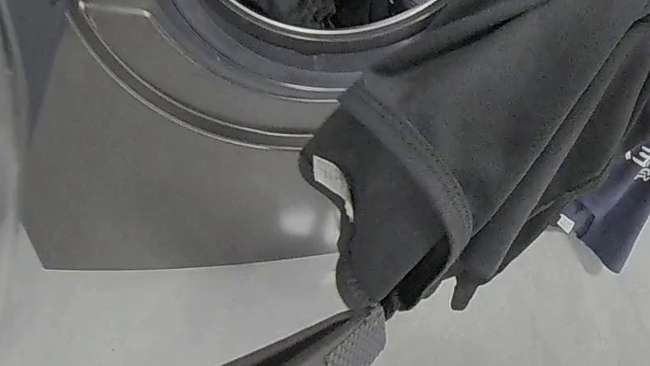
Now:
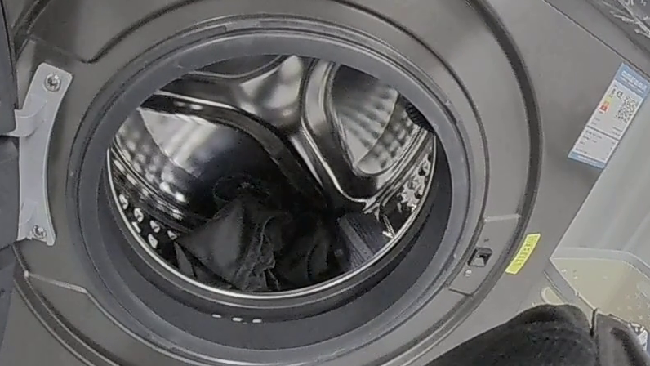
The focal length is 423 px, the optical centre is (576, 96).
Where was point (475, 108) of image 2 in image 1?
out of view
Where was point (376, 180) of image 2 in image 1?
out of view
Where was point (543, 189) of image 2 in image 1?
out of view
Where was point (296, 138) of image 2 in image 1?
out of view
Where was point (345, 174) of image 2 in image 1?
out of view
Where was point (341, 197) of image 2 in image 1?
out of view
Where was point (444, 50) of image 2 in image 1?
out of view
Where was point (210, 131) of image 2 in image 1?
out of view
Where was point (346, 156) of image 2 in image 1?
out of view
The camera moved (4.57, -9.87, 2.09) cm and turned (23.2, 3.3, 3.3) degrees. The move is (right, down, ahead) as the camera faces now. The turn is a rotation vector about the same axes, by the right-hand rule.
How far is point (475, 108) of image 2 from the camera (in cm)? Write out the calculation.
In image 1: out of view, so can't triangulate
Depth ≈ 34.8 cm
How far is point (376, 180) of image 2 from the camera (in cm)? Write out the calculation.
In image 1: out of view, so can't triangulate
Depth ≈ 63.2 cm
